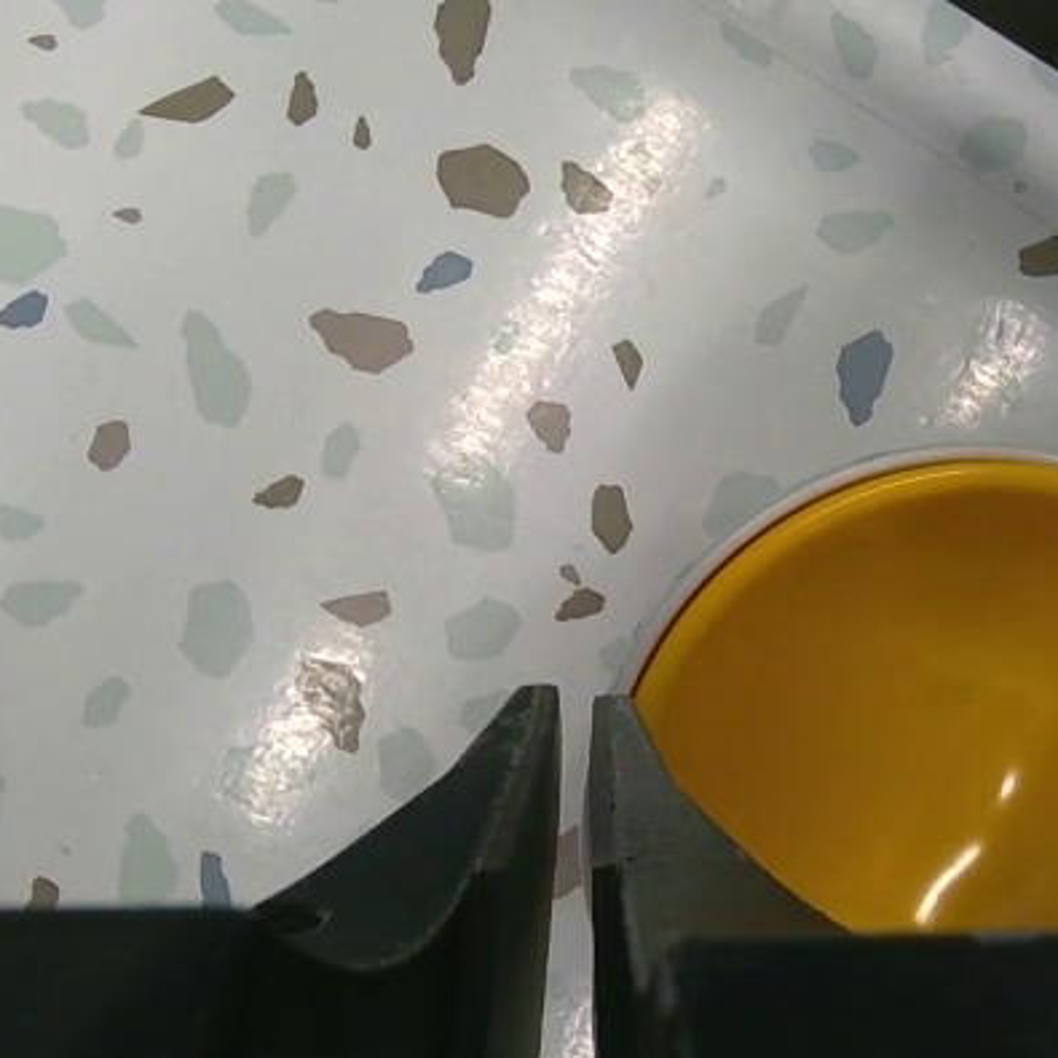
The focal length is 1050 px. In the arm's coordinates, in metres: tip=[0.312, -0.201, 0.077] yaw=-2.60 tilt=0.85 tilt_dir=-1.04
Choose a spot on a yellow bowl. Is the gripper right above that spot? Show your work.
Yellow bowl: at (981, 695)
Going straight down, the gripper lands at: (583, 664)
Error right in the picture ≈ 0.069 m
Error up in the picture ≈ 0.000 m
Picture right, in the arm's axes = (cos(yaw), sin(yaw)) = (cos(-2.60), sin(-2.60)) = (-0.857, -0.516)
Picture up, in the arm's axes = (-sin(yaw), cos(yaw)) = (0.516, -0.857)
Move = error right * picture right + error up * picture up = 0.069 * (-0.857, -0.516) + 0.000 * (0.516, -0.857) = (-0.059, -0.036) m
Goal = tip + move = (0.312, -0.201) + (-0.059, -0.036) = (0.253, -0.237) m
Length of the move = sqrt((-0.059)^2 + (-0.036)^2) = 0.069 m
Lined up (within 0.02 m)? 0.069 >= 0.02, so no
